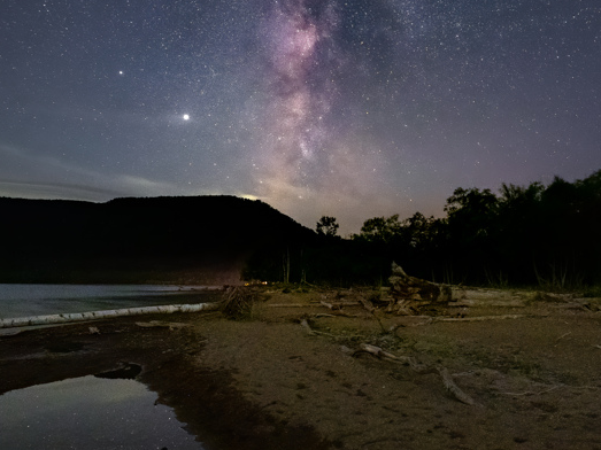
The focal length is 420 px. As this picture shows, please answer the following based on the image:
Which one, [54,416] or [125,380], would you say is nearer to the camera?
[54,416]

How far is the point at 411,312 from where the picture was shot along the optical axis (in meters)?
14.1

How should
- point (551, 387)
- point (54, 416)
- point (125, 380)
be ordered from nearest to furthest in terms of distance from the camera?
point (551, 387)
point (54, 416)
point (125, 380)

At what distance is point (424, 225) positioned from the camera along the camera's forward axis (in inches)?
2177

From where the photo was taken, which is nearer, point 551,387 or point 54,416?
point 551,387

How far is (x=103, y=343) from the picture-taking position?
11.7m

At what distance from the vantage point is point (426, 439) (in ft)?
14.0

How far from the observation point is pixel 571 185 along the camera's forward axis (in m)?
35.5

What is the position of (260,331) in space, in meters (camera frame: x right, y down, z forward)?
(-0.96, 3.15, 12.42)

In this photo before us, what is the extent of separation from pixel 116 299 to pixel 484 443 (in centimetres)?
3920

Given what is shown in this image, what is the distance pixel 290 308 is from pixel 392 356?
12100 mm

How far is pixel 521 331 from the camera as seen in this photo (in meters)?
9.24

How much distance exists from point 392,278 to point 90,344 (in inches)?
431

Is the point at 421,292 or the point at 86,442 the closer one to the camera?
the point at 86,442

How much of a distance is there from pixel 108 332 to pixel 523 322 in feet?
39.8

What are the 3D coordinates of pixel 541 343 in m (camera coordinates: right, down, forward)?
(4.96, 2.48, 7.71)

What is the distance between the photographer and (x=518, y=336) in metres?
8.59

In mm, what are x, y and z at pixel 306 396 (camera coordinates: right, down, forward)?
(172, 2520, 6088)

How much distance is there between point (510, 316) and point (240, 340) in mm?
7728

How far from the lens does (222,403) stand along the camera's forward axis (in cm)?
636

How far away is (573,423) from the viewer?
3996mm

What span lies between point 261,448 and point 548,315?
10.3 metres

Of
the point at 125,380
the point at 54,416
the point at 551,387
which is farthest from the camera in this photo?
the point at 125,380
